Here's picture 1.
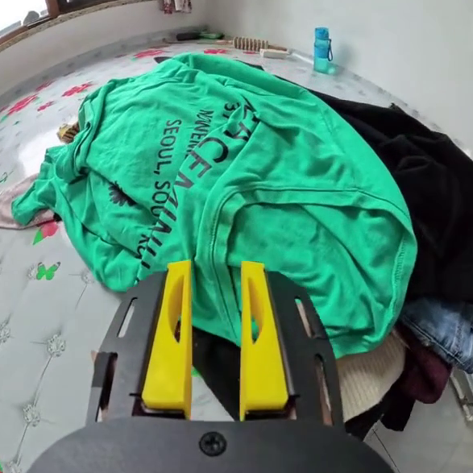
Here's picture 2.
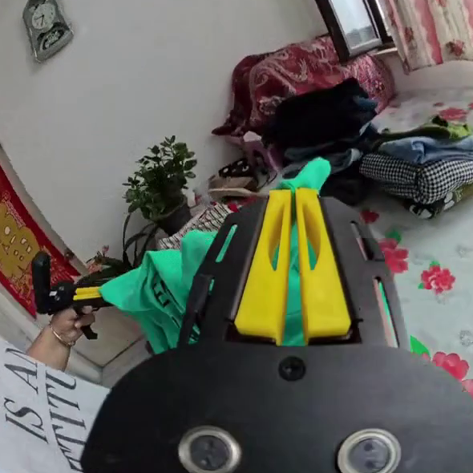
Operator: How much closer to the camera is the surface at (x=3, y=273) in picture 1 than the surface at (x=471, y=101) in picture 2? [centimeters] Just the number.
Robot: 37.1
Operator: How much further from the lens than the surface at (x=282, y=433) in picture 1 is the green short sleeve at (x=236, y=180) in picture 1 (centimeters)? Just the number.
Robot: 17.5
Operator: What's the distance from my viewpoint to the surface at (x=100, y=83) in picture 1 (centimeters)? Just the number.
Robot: 75.2
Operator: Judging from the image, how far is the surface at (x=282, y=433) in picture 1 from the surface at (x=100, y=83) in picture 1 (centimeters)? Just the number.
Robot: 117.2
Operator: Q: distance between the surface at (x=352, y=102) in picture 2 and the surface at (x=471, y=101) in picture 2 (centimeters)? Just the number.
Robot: 105.4
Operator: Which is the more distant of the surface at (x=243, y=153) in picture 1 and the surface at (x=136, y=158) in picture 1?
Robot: surface at (x=136, y=158) in picture 1
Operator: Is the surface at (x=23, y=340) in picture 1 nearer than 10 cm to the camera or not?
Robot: No.
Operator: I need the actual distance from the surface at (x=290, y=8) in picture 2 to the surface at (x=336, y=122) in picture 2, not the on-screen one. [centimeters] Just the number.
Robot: 147.3
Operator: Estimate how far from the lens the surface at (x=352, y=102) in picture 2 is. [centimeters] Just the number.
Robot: 52.6
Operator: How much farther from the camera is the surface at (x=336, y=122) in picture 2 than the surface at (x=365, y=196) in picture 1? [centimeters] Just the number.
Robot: 40.1
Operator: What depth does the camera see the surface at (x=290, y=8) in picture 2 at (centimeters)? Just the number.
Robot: 110.6
